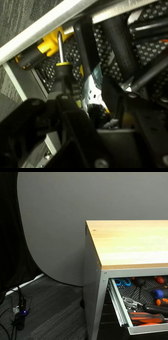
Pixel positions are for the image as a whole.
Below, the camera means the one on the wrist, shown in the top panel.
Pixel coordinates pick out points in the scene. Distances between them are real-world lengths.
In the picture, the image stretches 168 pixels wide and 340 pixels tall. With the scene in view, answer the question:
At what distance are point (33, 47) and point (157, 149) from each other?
0.835ft

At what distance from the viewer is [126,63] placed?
0.867 feet

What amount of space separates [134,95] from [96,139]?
0.190ft

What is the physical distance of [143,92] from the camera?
26.3 cm

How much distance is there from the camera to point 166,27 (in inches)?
9.54

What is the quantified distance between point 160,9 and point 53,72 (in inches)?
7.31

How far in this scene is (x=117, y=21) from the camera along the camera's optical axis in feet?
0.829

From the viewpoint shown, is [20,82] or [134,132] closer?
[134,132]

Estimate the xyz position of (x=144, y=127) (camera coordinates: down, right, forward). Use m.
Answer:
(0.021, 0.028, 0.092)

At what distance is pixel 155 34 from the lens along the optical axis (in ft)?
0.828

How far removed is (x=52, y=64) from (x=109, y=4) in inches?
5.47

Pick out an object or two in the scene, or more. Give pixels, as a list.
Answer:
- screwdriver (63, 71)

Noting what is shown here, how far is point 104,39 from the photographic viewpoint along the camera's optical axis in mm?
280

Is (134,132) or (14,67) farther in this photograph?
(14,67)

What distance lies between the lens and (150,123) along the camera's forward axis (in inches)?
3.74

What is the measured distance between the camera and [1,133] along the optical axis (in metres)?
0.086

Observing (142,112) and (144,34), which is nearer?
(142,112)

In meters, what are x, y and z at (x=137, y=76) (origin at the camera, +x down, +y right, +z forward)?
(-0.010, 0.070, 0.256)
